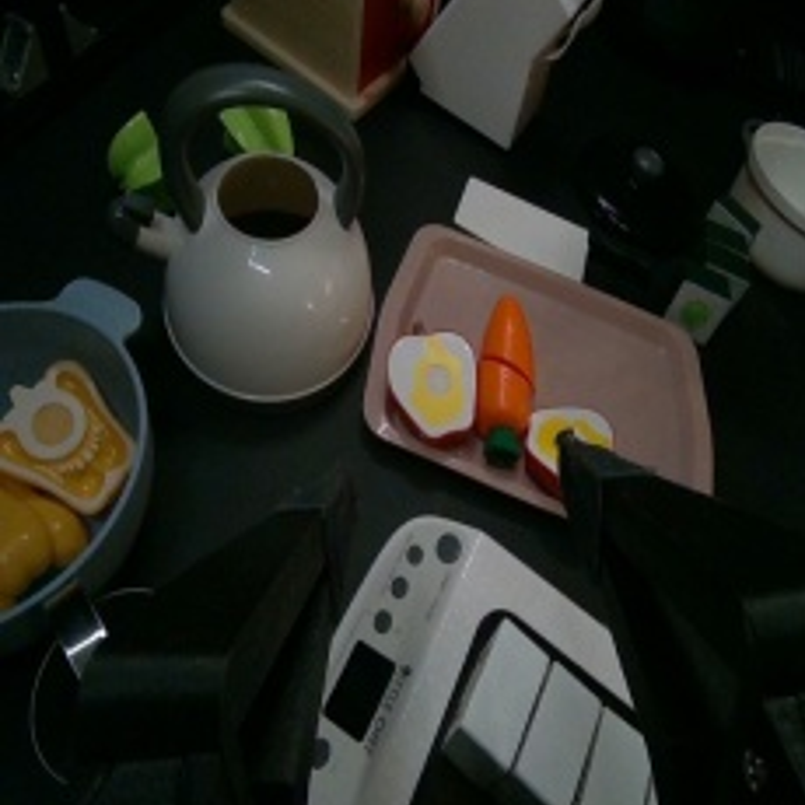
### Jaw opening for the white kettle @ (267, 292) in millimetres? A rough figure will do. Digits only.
106

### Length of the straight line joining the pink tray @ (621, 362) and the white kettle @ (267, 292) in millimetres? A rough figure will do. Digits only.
221

